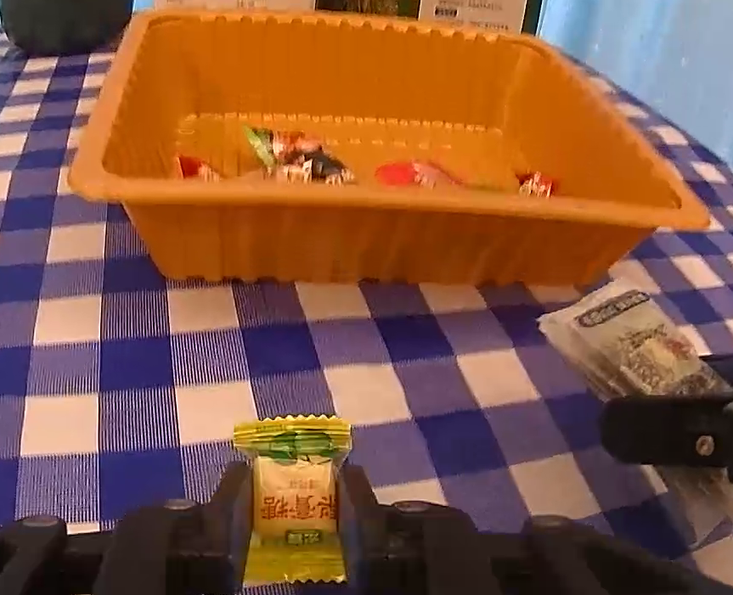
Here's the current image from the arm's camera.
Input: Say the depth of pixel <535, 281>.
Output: About 30.4 cm
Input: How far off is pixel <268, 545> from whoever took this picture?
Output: About 14.5 cm
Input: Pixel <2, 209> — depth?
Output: About 29.1 cm
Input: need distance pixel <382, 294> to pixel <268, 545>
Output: About 15.5 cm
